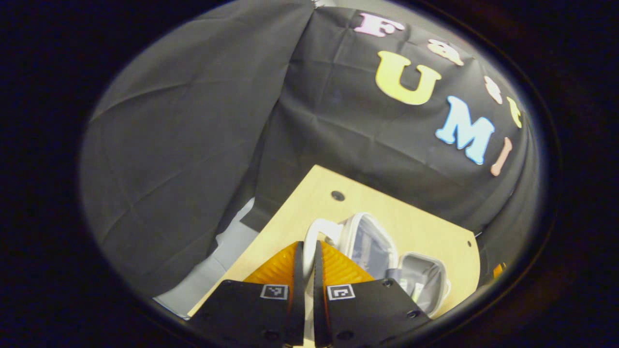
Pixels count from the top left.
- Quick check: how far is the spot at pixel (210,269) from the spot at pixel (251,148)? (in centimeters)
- 101.4cm
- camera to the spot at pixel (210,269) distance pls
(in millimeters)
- 727mm
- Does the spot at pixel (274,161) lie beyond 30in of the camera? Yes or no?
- yes
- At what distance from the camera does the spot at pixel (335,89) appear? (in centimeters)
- 76.6cm
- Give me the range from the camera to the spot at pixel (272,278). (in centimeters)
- 7.7cm
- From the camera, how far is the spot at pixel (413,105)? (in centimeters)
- 63.3cm
